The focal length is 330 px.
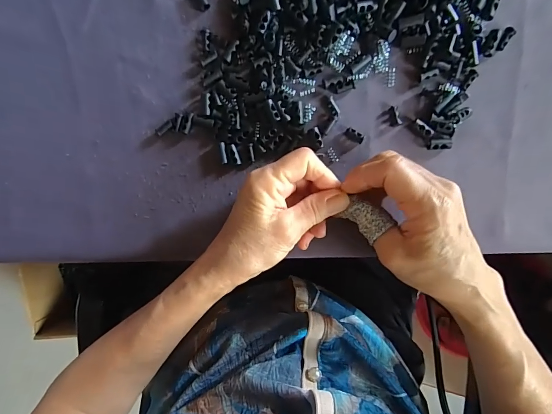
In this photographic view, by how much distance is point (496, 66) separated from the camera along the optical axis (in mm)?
279

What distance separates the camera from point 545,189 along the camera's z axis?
29.1cm

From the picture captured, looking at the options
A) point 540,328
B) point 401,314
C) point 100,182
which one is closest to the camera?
point 100,182

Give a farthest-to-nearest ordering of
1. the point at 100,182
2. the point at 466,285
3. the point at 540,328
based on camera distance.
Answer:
the point at 540,328 → the point at 100,182 → the point at 466,285

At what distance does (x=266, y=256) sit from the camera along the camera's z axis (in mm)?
230

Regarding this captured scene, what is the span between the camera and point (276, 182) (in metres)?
0.231

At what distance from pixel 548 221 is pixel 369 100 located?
185 millimetres

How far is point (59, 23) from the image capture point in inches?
11.23

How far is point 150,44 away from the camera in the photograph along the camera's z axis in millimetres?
285

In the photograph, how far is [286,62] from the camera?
27.5cm

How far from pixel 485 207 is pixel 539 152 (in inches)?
2.35

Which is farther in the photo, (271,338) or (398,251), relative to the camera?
(271,338)

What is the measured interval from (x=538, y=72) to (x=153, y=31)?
31.4 cm

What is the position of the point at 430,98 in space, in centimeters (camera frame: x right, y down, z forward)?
(12.5, -8.7, 28.3)

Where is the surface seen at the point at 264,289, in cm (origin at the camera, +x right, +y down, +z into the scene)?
(-1.4, 9.5, 36.5)

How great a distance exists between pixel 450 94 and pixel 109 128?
11.32 inches

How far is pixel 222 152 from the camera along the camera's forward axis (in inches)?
11.18

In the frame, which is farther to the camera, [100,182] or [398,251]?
[100,182]

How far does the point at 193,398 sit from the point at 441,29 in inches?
14.47

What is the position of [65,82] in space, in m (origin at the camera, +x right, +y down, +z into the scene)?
(-0.184, -0.108, 0.288)

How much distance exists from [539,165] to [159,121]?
12.74 inches

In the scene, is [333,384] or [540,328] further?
[540,328]

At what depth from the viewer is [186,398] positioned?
10.77 inches
